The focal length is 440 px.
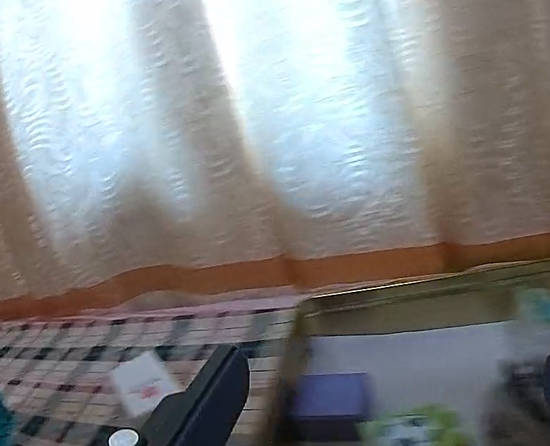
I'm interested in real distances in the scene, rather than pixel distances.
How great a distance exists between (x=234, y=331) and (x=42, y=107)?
30.6 centimetres

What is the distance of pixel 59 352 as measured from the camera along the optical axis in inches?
16.15

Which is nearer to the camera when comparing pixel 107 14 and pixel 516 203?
pixel 516 203

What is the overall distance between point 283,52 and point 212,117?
8.1cm

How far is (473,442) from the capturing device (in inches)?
7.17

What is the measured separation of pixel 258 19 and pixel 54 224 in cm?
30.9

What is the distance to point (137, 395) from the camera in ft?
0.877

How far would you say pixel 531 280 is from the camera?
0.253 m

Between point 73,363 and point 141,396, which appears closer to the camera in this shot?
point 141,396

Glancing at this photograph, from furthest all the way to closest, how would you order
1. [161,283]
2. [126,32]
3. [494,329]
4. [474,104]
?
[161,283] > [126,32] > [474,104] > [494,329]

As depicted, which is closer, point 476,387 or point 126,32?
point 476,387

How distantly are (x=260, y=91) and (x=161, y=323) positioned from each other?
238 millimetres

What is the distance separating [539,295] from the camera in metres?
0.222

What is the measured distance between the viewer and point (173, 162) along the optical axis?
394mm

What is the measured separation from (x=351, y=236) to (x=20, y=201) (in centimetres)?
37.9

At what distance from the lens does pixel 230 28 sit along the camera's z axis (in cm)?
34.5

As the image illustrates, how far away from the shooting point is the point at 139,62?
1.218ft

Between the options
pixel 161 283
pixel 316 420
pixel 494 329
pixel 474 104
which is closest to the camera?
pixel 316 420

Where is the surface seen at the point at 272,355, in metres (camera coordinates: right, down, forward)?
(-0.004, 0.100, 0.324)

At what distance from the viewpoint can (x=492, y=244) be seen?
1.165 ft

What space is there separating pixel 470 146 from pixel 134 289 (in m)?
0.388

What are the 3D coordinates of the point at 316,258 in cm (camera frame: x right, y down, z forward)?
(3.9, 3.3, 40.4)

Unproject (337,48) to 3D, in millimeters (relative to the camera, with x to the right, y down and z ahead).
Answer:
(43, -136, 317)
